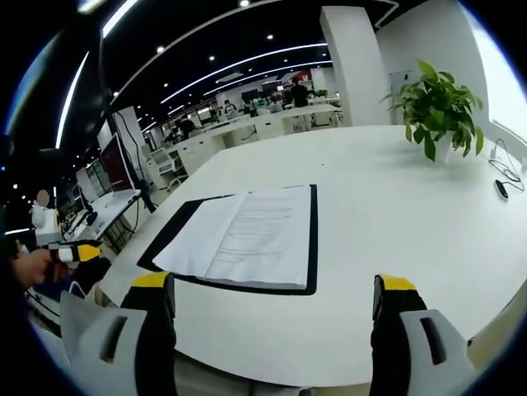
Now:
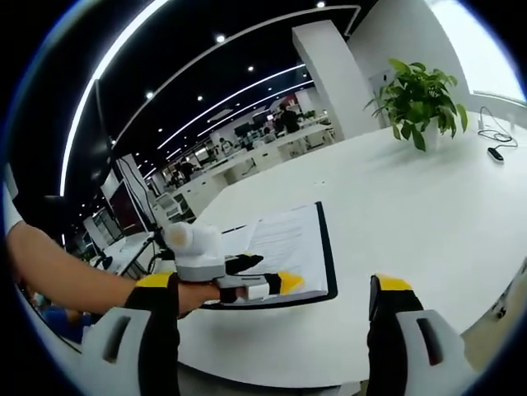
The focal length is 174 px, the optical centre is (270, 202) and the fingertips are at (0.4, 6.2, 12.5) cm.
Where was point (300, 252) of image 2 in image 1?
[285, 236]
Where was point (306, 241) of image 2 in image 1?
[293, 225]
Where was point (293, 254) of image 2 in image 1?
[277, 237]
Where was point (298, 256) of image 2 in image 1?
[282, 240]
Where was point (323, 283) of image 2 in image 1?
[302, 276]
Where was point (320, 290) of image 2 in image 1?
[298, 284]
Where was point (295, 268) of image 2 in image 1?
[276, 254]
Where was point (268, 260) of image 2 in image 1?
[250, 238]
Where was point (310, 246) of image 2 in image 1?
[296, 231]
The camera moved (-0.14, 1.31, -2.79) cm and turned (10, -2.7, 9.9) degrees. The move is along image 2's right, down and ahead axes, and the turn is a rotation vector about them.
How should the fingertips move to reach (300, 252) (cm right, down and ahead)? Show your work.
Same point in image 1: (285, 236)
Lens distortion: too large to triangulate
Depth ≈ 33.9 cm
Right of the camera ≈ 6.2 cm
Down from the camera ≈ 10.0 cm
From the fingertips = (right, down, depth) - fingertips = (6.2, 10.0, 33.9) - (0.4, 6.2, 12.5) = (5.8, 3.8, 21.4) cm
Is that point where the fingertips would close? no
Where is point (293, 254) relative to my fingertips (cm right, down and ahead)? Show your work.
Same point in image 1: (277, 237)
Lens distortion: too large to triangulate
Depth ≈ 34.3 cm
Right of the camera ≈ 4.7 cm
Down from the camera ≈ 10.6 cm
From the fingertips = (right, down, depth) - fingertips = (4.7, 10.6, 34.3) - (0.4, 6.2, 12.5) = (4.3, 4.4, 21.8) cm
Is that point where the fingertips would close? no
